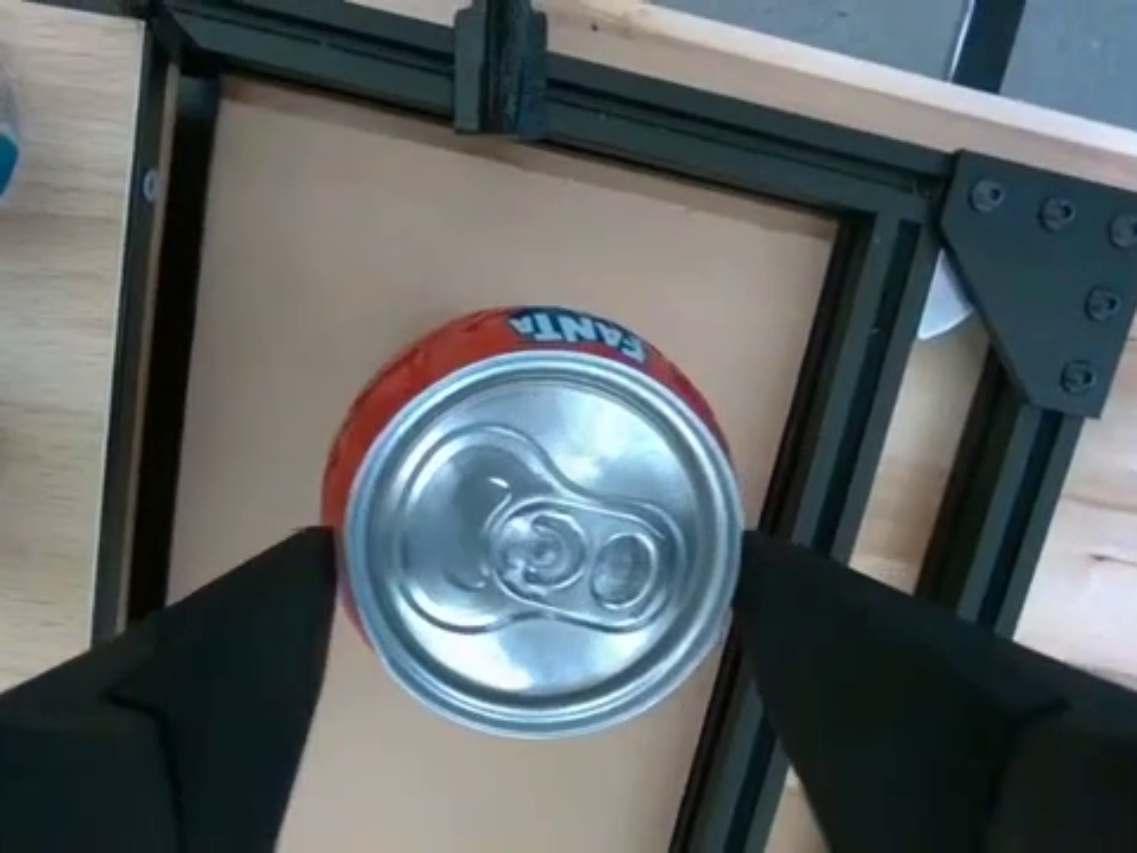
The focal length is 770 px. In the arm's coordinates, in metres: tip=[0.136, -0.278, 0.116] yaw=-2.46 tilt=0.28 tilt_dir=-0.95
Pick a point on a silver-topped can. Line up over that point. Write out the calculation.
Silver-topped can: at (534, 498)
Going straight down, the gripper lands at: (544, 559)
Gap right in the picture ≈ -0.002 m
Gap up in the picture ≈ 0.010 m
Picture right, in the arm's axes = (cos(yaw), sin(yaw)) = (cos(-2.46), sin(-2.46)) = (-0.777, -0.630)
Picture up, in the arm's axes = (-sin(yaw), cos(yaw)) = (0.630, -0.777)
Move = gap right · picture right + gap up · picture up = -0.002 · (-0.777, -0.630) + 0.010 · (0.630, -0.777) = (0.008, -0.007) m
Goal = tip + move = (0.136, -0.278) + (0.008, -0.007) = (0.144, -0.285) m
Distance to move = √(0.008² + (-0.007)²) = 0.011 m
Lined up to begin with (within 0.02 m)? 0.011 < 0.02, so yes
